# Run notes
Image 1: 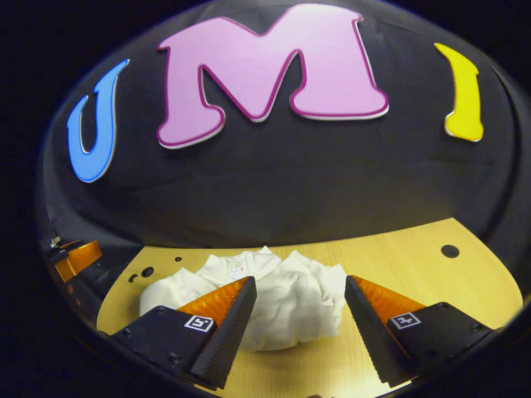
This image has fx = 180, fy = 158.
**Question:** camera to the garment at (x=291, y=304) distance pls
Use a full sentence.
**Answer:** The camera's distance to the garment at (x=291, y=304) comes out to 26.3 centimetres.

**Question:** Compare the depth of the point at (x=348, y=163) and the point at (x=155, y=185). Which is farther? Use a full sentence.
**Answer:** Of the point at (x=348, y=163) and the point at (x=155, y=185), the more remote from the camera is the point at (x=155, y=185).

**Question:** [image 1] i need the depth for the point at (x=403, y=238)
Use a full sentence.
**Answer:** The point at (x=403, y=238) has a depth from the camera of 33.7 centimetres.

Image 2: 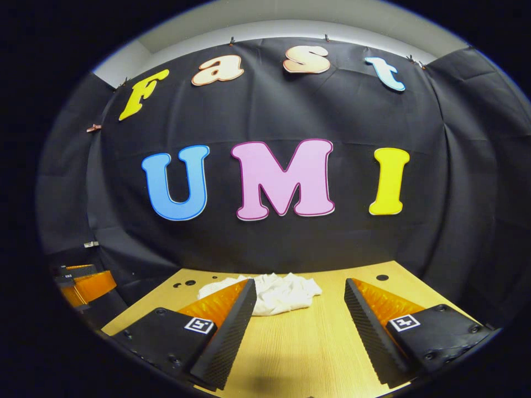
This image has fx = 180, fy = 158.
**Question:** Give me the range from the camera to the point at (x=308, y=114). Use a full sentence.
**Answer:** The point at (x=308, y=114) is at a depth of 60.0 centimetres.

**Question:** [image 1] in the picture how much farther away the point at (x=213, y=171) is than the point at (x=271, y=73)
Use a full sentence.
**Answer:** Taking the point at (x=271, y=73) as the reference, the point at (x=213, y=171) is farther away by 10.5 centimetres.

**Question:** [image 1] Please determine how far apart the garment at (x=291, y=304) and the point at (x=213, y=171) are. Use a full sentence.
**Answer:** Going straight from the garment at (x=291, y=304) to the point at (x=213, y=171) covers 30.0 centimetres.

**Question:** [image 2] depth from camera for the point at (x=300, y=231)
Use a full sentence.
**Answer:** The point at (x=300, y=231) is at a depth of 67.9 centimetres.

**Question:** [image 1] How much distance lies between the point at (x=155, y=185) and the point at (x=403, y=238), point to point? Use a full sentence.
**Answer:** The 3D distance between the point at (x=155, y=185) and the point at (x=403, y=238) comes to 59.7 centimetres.

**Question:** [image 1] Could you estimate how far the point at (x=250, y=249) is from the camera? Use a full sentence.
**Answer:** From where the picture was taken, the point at (x=250, y=249) is about 45.1 centimetres away.

